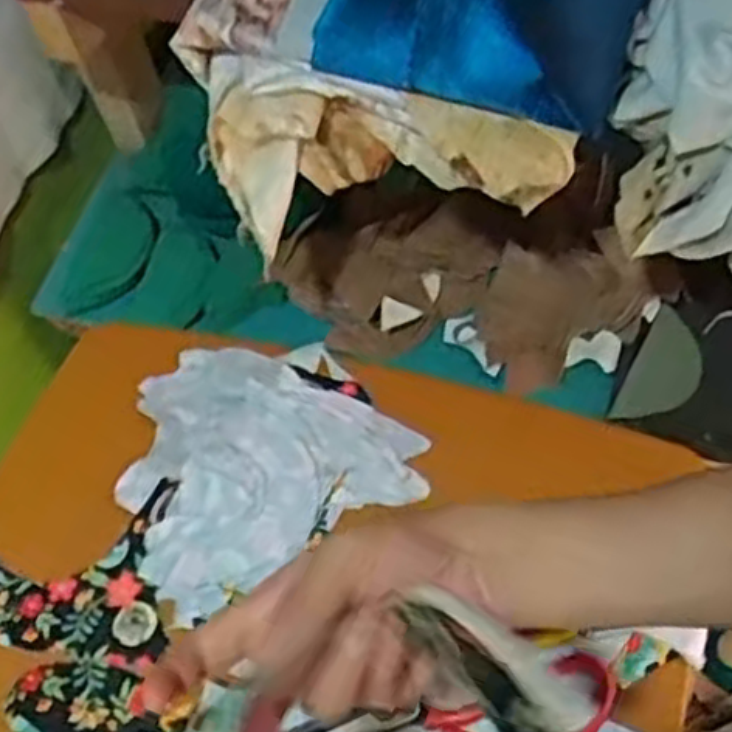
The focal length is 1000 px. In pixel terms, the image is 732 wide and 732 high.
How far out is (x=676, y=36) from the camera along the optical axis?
0.542 m

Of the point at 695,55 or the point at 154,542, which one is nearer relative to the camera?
the point at 695,55

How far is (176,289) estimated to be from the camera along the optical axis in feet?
2.924

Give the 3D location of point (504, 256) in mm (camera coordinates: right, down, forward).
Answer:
(119, -92, 850)

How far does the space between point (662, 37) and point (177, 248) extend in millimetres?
486

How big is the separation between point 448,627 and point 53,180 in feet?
2.509

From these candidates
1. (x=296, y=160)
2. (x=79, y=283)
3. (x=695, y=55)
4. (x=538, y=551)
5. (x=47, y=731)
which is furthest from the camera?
(x=79, y=283)

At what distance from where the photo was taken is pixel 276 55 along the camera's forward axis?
60.6 cm

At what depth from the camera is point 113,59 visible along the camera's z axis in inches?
34.31

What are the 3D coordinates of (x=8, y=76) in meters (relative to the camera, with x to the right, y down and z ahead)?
(-0.304, -0.245, 0.898)

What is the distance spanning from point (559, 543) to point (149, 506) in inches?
13.06

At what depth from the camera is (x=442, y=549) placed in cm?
39.1

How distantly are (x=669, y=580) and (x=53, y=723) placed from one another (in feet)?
1.288

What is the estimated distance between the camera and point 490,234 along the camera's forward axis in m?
0.850

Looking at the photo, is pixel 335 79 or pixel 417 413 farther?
pixel 417 413

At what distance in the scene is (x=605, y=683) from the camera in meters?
0.559

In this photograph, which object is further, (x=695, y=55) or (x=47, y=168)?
(x=47, y=168)

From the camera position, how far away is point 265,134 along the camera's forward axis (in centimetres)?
63.8

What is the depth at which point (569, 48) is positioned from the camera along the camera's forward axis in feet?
1.695

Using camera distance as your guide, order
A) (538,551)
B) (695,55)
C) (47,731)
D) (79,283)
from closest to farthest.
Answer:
1. (538,551)
2. (695,55)
3. (47,731)
4. (79,283)

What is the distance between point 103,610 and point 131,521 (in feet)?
0.191

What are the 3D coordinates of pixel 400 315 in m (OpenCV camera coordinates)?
(0.029, -0.040, 0.817)

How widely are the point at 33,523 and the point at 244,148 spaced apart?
11.20 inches
